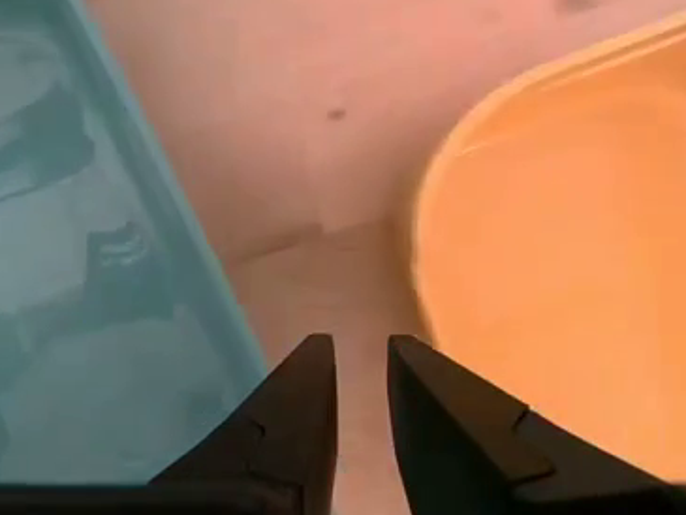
Work out how far the yellow plastic tray at (x=654, y=232) is from the camera's viewpoint.
roughly 21.8 cm
Camera view: the yellow plastic tray at (x=654, y=232) left or right of the gripper?
right
